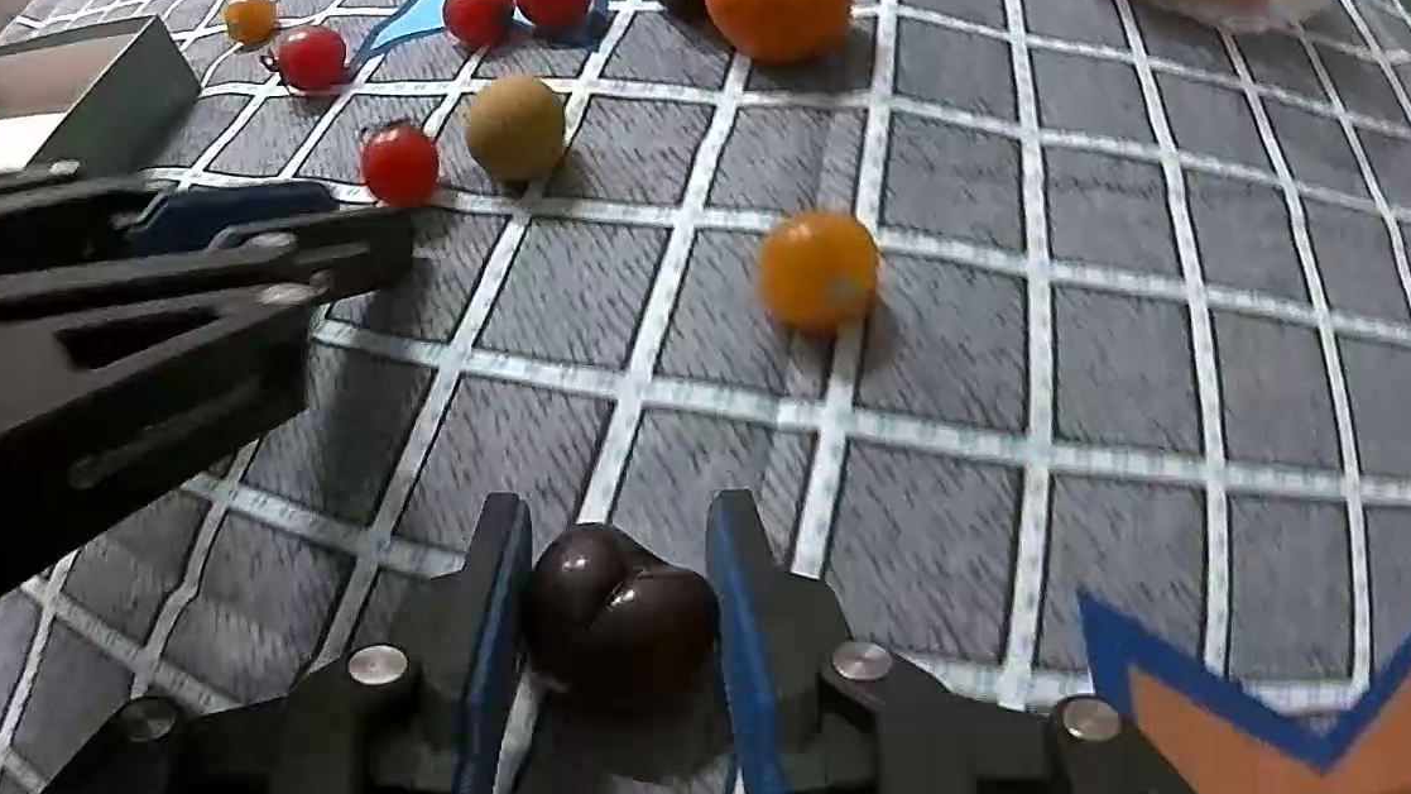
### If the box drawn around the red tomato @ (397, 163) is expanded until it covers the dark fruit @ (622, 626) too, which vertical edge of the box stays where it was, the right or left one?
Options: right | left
left

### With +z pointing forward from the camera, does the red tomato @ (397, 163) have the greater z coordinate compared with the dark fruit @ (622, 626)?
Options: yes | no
yes

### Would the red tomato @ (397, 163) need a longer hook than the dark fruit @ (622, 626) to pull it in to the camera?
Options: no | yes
yes

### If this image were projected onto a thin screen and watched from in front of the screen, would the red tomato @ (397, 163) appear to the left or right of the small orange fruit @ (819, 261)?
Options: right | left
left

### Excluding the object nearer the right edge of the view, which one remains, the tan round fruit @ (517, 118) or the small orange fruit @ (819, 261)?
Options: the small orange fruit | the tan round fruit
the tan round fruit

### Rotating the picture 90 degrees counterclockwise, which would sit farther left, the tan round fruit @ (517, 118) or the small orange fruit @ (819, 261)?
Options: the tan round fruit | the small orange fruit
the tan round fruit

